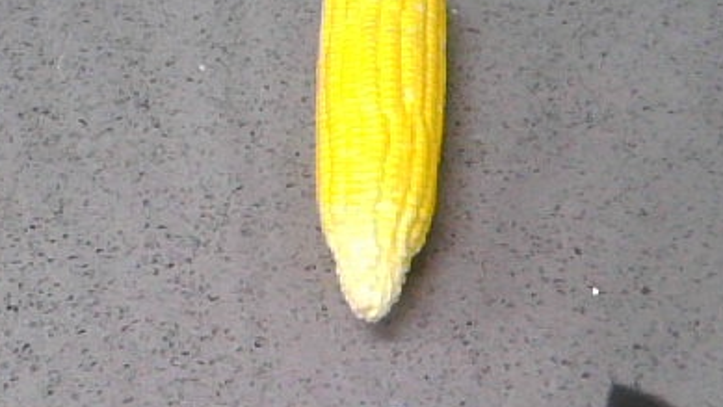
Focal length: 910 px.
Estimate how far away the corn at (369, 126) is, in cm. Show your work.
Real size ≈ 4.5 cm
Endpoints: (317, 124), (441, 130)
Apparent size = √((441 - 317)² + (130 - 124)²) = 124 px
Distance from the camera = focal length × real size / apparent size = 910 × 4.5 / 124 = 33.0 cm
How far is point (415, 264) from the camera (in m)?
0.333
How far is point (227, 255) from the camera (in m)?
0.337
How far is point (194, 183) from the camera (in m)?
0.360
